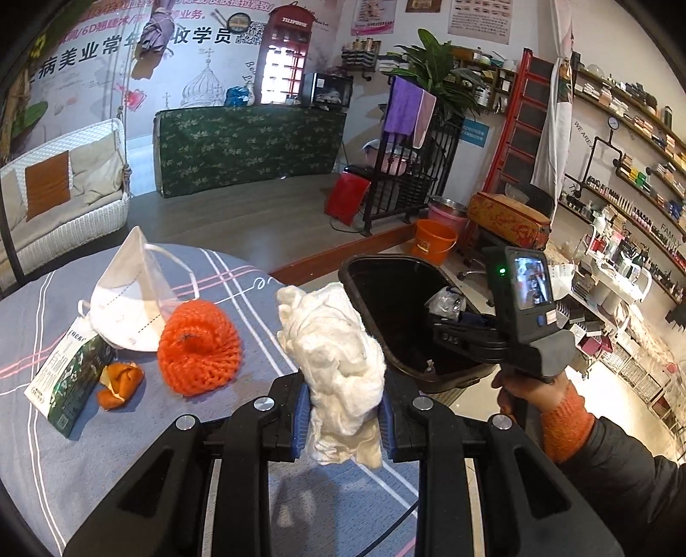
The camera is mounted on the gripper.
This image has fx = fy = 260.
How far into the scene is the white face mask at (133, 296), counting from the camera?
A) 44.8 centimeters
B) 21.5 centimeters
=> B) 21.5 centimeters
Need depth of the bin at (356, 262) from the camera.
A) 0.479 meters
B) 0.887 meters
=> A) 0.479 meters
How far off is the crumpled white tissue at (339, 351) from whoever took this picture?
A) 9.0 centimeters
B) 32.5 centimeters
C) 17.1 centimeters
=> A) 9.0 centimeters
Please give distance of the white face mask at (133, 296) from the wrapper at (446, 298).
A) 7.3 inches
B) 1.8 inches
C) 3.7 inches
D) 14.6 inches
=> D) 14.6 inches
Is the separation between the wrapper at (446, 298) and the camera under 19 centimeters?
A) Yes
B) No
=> B) No
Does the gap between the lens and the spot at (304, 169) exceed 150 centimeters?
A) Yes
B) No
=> A) Yes
